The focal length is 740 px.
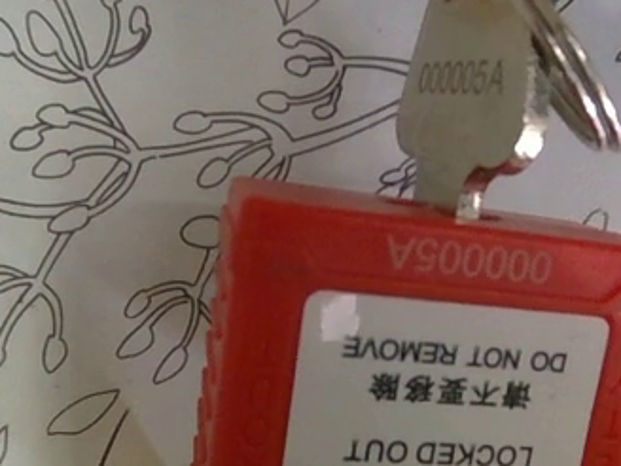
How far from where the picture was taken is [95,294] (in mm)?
98

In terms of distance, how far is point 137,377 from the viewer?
0.098 meters

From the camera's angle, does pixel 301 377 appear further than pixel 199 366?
No

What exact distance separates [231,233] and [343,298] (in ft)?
0.035

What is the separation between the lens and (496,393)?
63 millimetres

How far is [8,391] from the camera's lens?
10.1 centimetres

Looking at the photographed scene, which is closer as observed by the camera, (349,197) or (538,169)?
(349,197)

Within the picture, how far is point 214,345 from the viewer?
2.57 inches

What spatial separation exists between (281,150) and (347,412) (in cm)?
4.0

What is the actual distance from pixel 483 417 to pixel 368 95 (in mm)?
44

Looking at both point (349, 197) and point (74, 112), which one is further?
point (74, 112)

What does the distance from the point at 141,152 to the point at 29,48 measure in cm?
2.0

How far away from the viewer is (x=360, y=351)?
0.062 meters

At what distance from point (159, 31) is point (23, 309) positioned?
4.1cm

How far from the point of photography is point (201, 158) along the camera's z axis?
0.311 feet

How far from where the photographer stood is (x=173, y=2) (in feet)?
0.308

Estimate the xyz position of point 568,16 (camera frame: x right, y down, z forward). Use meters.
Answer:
(0.031, -0.026, 0.087)

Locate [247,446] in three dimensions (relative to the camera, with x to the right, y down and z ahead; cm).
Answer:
(-0.5, 1.8, 6.3)

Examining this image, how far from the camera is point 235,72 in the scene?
0.306 feet

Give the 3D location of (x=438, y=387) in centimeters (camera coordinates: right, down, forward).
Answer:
(1.1, 1.3, 6.2)
